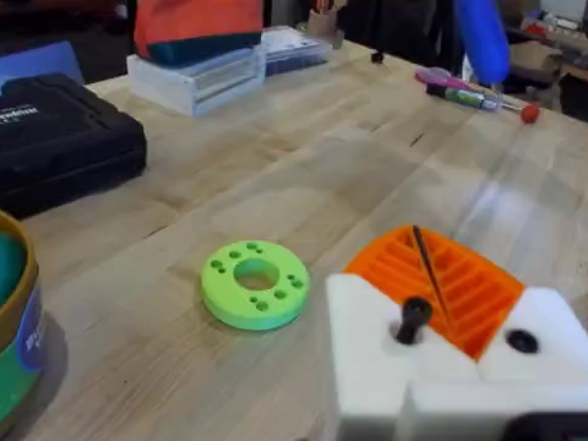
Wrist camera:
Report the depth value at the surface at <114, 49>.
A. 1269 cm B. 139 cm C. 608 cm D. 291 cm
D
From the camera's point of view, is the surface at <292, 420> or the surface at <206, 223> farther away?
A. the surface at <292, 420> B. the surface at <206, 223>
B
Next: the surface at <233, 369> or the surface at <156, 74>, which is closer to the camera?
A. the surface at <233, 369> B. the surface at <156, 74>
A
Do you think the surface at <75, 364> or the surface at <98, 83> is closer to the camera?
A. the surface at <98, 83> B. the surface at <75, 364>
B
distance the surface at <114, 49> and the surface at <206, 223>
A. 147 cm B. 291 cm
B
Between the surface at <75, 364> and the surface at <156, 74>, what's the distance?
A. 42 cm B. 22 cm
A
